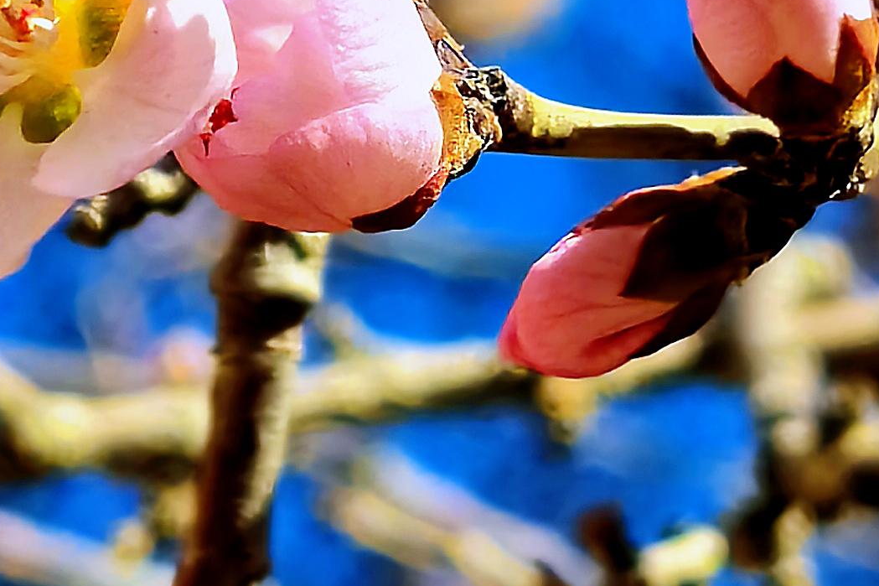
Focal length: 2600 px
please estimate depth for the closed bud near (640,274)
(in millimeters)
The depth is 127 millimeters.
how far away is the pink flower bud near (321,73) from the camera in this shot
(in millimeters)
Maybe 121 millimeters.
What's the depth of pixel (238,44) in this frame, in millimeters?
Depth: 128 millimeters.
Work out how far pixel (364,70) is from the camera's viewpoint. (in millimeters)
The camera is 119 millimeters from pixel (364,70).
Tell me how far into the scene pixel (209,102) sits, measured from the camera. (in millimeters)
The depth is 123 millimeters.
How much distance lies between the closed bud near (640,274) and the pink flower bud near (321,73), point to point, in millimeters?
roughly 19 millimeters
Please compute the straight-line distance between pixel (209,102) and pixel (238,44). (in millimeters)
Close to 6 millimeters.
